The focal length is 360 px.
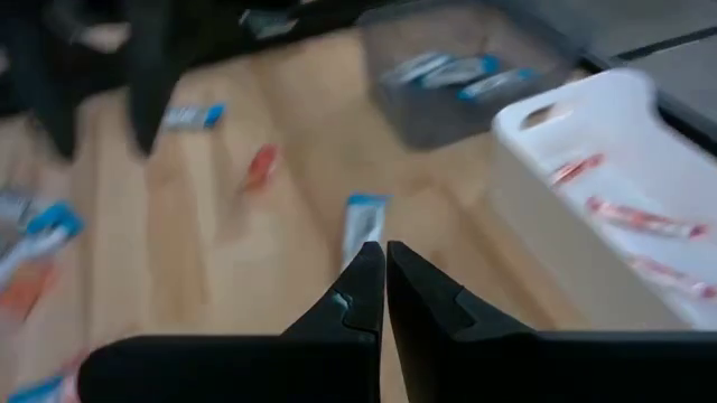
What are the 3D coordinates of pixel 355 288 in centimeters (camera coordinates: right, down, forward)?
(0.0, 1.8, 7.4)

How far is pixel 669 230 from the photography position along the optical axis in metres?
0.275

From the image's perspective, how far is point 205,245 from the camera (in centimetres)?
30.4

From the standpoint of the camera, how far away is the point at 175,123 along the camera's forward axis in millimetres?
402

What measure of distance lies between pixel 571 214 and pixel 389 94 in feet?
0.623

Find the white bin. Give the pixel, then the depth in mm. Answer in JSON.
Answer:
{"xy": [605, 190], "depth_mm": 308}

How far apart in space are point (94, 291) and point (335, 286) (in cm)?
29.4

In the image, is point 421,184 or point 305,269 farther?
point 421,184

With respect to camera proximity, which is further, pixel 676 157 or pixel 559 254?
pixel 676 157

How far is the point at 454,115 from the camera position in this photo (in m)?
0.328

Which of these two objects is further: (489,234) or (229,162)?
(229,162)

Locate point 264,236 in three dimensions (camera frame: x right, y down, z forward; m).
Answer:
(-0.077, 0.031, 0.306)

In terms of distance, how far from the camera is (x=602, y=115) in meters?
0.306

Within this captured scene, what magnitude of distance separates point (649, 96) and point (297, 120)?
12.29 inches

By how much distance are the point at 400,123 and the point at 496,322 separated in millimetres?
299

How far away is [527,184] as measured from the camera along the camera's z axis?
9.72 inches

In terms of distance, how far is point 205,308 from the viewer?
0.885 feet

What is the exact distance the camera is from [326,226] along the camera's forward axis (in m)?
0.309

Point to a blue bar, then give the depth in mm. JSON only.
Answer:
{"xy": [364, 224], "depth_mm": 295}
